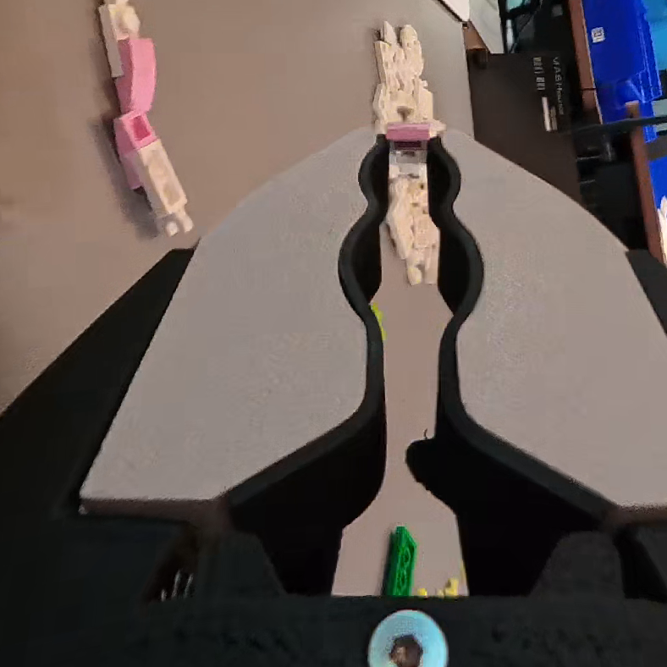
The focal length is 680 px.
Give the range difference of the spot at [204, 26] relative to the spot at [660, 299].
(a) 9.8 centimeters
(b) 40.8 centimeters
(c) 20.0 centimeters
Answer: (a) 9.8 centimeters
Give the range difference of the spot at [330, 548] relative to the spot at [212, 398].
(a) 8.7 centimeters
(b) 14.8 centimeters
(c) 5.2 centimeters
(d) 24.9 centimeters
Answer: (b) 14.8 centimeters
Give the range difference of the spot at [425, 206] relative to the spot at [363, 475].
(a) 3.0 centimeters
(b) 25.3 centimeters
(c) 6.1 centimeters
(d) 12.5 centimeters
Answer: (b) 25.3 centimeters
